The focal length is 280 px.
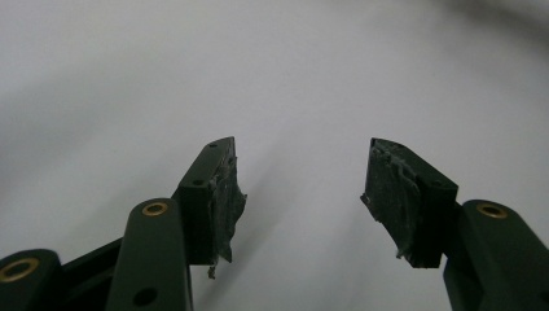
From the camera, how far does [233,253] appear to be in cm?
12.8

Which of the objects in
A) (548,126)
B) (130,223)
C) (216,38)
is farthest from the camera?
(548,126)

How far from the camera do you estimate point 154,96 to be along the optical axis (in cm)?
15.8

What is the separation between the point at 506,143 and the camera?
0.193 meters

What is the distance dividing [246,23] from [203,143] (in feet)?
0.329

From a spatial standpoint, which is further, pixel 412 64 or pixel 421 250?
pixel 412 64

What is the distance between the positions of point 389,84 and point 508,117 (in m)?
0.094

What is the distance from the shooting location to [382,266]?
138 millimetres

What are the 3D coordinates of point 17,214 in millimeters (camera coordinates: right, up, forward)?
(-110, -25, 119)

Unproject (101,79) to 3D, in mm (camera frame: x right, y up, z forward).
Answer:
(-97, 43, 156)

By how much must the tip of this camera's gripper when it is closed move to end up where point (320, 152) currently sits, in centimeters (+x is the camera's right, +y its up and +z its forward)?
(1.6, 0.4, 5.0)

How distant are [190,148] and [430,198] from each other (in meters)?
0.114

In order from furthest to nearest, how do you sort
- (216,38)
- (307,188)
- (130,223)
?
(216,38), (307,188), (130,223)

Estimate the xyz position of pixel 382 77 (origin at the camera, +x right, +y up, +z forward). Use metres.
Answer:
(0.077, 0.056, 0.199)

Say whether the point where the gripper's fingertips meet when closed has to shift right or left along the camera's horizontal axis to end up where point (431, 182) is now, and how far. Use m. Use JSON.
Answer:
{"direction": "right", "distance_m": 0.031}

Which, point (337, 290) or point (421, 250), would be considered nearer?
point (421, 250)

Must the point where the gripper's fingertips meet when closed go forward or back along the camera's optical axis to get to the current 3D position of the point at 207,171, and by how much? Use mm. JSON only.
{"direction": "back", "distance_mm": 34}

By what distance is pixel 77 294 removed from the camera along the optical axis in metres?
0.059

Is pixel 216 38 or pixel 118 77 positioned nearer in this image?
pixel 118 77

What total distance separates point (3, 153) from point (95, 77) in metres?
0.057

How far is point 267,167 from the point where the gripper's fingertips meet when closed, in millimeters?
42

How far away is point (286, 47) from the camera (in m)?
0.195

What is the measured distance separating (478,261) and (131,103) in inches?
6.38

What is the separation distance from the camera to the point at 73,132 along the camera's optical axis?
0.140m

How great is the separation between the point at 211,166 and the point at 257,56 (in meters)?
0.125

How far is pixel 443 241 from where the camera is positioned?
2.94 inches

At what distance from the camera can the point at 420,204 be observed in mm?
73
